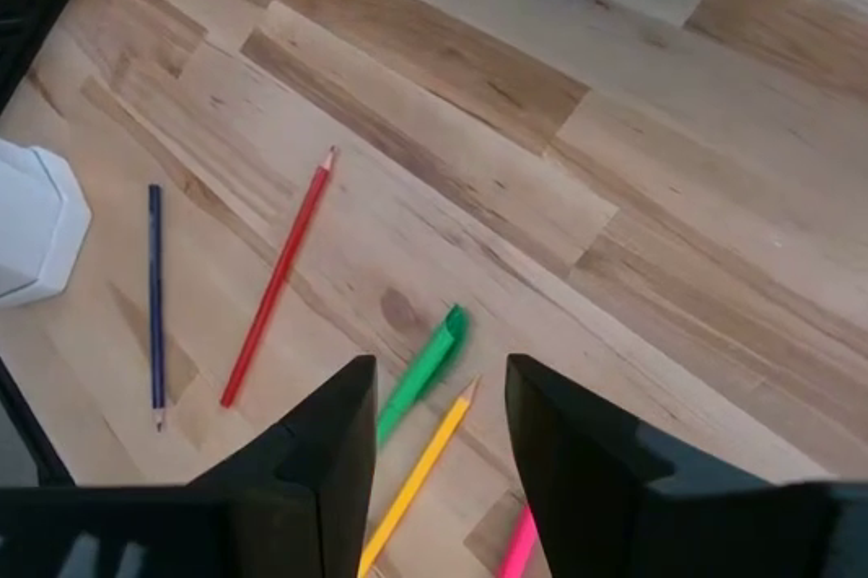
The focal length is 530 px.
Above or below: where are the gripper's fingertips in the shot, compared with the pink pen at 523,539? above
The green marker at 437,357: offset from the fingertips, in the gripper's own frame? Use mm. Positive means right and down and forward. 10, 72, 145
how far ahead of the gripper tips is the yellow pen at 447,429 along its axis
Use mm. 130
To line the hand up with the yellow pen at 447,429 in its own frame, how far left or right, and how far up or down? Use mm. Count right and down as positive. 14, 105
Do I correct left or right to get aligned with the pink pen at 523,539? right
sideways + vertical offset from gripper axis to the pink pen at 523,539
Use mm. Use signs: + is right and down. 48, 140
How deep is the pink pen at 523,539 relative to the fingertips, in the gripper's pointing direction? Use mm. 93
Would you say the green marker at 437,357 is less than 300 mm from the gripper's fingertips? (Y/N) Y
